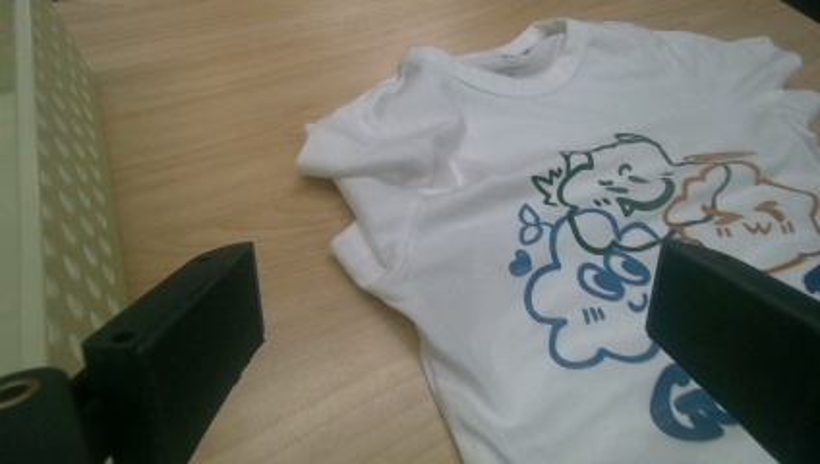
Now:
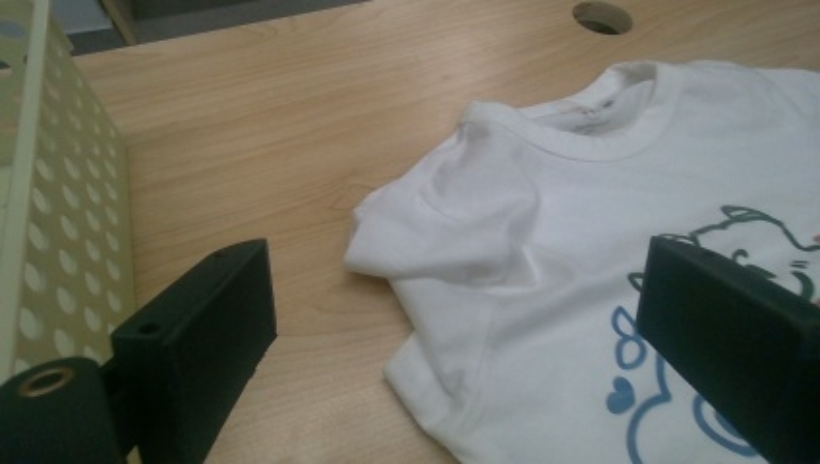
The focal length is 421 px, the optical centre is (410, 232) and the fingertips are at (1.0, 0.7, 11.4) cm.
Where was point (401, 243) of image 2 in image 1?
[345, 150]
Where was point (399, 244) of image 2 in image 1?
[343, 151]
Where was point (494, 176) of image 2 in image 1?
[424, 102]
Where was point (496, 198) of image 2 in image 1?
[426, 118]
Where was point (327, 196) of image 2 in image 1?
[284, 124]
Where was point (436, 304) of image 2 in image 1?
[373, 196]
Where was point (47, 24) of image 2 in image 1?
out of view
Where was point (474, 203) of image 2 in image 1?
[408, 124]
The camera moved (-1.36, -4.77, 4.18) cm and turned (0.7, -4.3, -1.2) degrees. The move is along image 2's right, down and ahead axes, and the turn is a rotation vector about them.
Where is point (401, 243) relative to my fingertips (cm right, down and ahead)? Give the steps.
Match in image 1: (345, 150)
Lens distortion: small
Corrected for the turn = (345, 150) rotated by (-0.7, 4.3, 1.2) degrees = (379, 155)
Parallax in y = 155 - 243 = -88 px
Pixels from centre = 155 - 232 = -77 px
Depth = (focal length * move down - pixels from centre * move ahead) / parallax = (421 * (-4.77) - (-77) * 4.18) / (-88) = (-2008.17 - (-321.86)) / (-88) = -1686.31 / (-88) = 19.2 cm
Right of the camera = (x - centre x) * depth / focal length = (401 - 410) * 19.2 / 421 = -0.4 cm
Down from the camera = (y - centre y) * depth / focal length = (243 - 232) * 19.2 / 421 = 0.5 cm
Offset = (right, down, depth) - fingertips = (-0.4, 0.5, 19.2) - (1.0, 0.7, 11.4) = (-1.4, -0.2, 7.8) cm
Between the fingers? no
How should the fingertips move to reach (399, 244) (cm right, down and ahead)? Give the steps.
Match in image 1: (343, 151)
Lens distortion: small
Corrected for the turn = (343, 151) rotated by (-0.7, 4.3, 1.2) degrees = (377, 156)
Parallax in y = 156 - 244 = -88 px
Pixels from centre = 156 - 232 = -76 px
Depth = (focal length * move down - pixels from centre * move ahead) / parallax = (421 * (-4.77) - (-76) * 4.18) / (-88) = (-2008.17 - (-317.68)) / (-88) = -1690.49 / (-88) = 19.2 cm
Right of the camera = (x - centre x) * depth / focal length = (399 - 410) * 19.2 / 421 = -0.5 cm
Down from the camera = (y - centre y) * depth / focal length = (244 - 232) * 19.2 / 421 = 0.5 cm
Offset = (right, down, depth) - fingertips = (-0.5, 0.5, 19.2) - (1.0, 0.7, 11.4) = (-1.5, -0.2, 7.8) cm
Between the fingers? no
